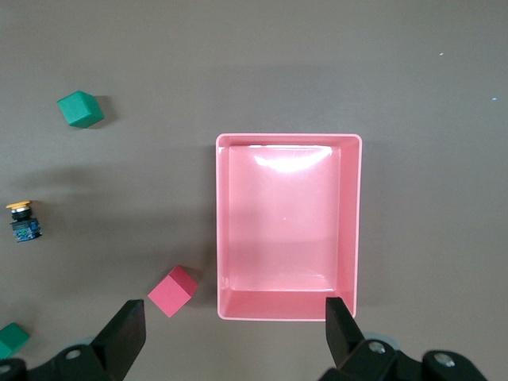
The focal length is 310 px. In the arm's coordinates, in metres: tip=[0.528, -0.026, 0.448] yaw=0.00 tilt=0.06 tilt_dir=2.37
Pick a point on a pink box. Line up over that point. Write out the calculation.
Pink box: pixel (177, 287)
Spot straight below the gripper: (258, 205)
Gap right in the image ~ -0.152 m
Gap up in the image ~ -0.147 m
Image right, in the arm's axes = (cos(yaw), sin(yaw)) = (cos(0.00), sin(0.00)) = (1.000, 0.000)
Image up, in the arm's axes = (-sin(yaw), cos(yaw)) = (0.000, 1.000)
Move = gap right * image right + gap up * image up = -0.152 * (1.000, 0.000) + (-0.147) * (0.000, 1.000) = (-0.152, -0.147) m
Goal = tip + move = (0.528, -0.026) + (-0.152, -0.147) = (0.376, -0.173) m
Distance to move = sqrt((-0.152)**2 + (-0.147)**2) = 0.211 m
Lined up to begin with (within 0.02 m)? 0.211 >= 0.02, so no
